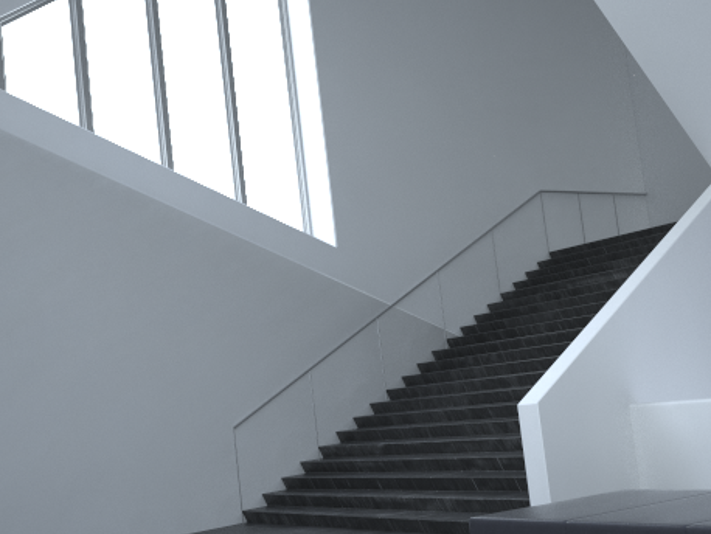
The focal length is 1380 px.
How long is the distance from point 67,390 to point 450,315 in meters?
7.26

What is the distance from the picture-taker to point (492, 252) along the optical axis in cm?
2320

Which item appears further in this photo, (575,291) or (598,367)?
(575,291)

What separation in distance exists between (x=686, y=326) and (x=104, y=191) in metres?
7.53

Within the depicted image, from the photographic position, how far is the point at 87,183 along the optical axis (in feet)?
58.0

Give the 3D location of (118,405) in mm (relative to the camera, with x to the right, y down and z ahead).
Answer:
(-2981, 1742, 17555)

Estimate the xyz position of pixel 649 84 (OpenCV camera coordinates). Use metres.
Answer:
(5.71, -3.54, 26.46)

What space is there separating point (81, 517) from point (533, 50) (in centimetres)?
1242

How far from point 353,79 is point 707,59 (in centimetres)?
733

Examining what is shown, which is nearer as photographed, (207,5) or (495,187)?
(207,5)

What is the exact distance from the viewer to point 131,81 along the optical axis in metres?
19.2

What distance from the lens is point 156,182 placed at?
18445mm

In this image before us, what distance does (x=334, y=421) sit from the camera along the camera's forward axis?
20109mm

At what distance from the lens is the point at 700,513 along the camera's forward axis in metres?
8.62

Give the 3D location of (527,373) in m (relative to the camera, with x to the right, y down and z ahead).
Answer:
(2.23, 1.38, 17.98)

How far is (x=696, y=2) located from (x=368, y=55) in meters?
8.15

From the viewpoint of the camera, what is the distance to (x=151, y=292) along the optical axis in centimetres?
1815

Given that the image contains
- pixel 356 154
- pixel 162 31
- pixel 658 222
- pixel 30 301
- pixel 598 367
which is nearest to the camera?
pixel 598 367

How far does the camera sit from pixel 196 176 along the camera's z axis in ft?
64.7

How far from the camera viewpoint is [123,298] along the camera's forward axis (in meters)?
17.8

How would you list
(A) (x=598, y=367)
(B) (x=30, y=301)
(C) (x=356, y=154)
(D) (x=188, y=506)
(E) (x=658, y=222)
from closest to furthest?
(A) (x=598, y=367) < (B) (x=30, y=301) < (D) (x=188, y=506) < (C) (x=356, y=154) < (E) (x=658, y=222)

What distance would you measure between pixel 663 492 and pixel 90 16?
1167 cm

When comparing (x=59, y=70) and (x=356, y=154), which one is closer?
(x=59, y=70)
